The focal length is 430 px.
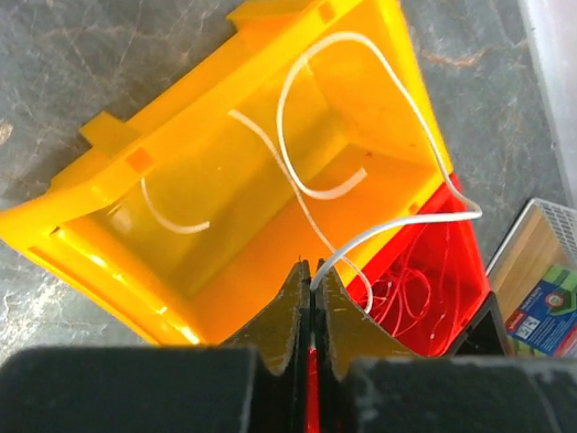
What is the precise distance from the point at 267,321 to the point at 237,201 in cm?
16.4

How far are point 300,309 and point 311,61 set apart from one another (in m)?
0.178

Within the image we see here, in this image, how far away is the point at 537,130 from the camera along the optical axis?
422 millimetres

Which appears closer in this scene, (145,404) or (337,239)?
(145,404)

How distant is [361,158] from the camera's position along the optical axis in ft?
0.873

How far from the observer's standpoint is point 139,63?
0.674ft

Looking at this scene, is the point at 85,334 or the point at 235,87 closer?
the point at 235,87

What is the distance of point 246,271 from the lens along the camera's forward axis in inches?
9.75

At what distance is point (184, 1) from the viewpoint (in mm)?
208

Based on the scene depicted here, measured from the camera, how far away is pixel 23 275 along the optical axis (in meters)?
0.207

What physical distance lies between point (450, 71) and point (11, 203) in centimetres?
29.6

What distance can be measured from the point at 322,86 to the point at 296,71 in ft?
0.067

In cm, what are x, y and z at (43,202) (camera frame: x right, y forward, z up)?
(-8.2, 15.0, 0.5)

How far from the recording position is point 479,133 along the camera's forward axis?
0.367 metres

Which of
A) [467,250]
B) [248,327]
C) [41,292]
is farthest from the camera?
[467,250]

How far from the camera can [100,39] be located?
194 mm

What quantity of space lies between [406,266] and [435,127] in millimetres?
106

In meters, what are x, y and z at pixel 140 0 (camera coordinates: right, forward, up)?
(-0.066, 0.198, 0.097)

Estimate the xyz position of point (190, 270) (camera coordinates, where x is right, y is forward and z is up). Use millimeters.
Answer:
(-55, 249, -30)

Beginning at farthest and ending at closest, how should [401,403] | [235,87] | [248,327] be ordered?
[235,87], [248,327], [401,403]

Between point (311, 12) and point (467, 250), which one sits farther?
point (467, 250)

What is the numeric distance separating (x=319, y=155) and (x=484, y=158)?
196mm

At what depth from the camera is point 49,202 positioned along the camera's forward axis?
0.488 ft
